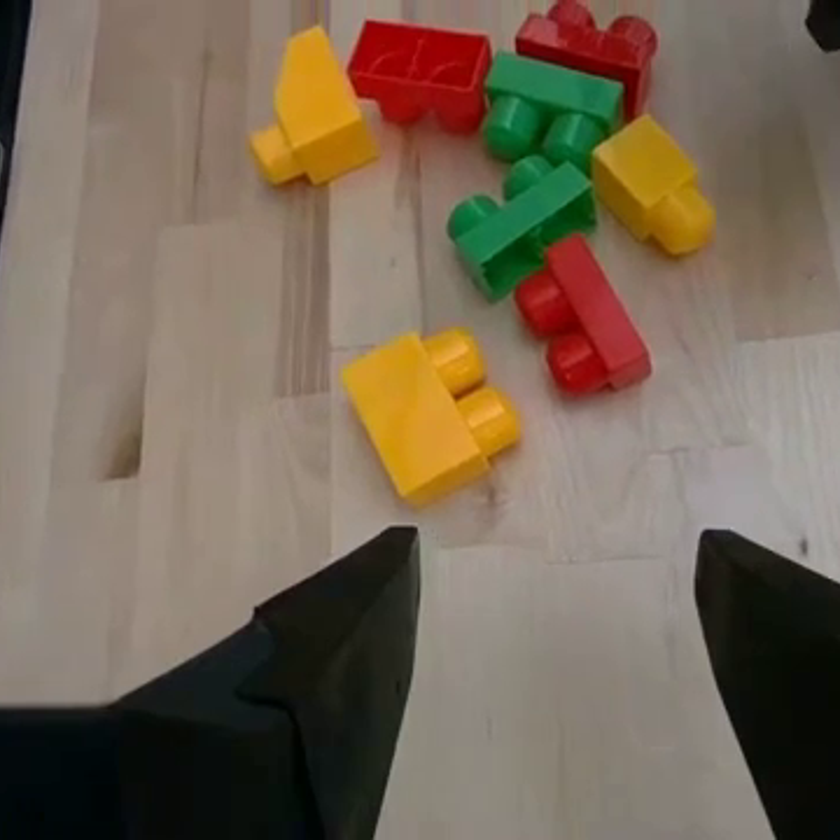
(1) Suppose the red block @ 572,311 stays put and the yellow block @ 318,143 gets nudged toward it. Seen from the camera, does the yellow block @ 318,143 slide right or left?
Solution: Right.
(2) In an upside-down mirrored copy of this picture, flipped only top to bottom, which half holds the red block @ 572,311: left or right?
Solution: Right.
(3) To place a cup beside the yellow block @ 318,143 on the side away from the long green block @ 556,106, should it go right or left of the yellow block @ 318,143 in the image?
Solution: Left.
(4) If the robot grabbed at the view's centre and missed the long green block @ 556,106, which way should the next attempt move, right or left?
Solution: Right.
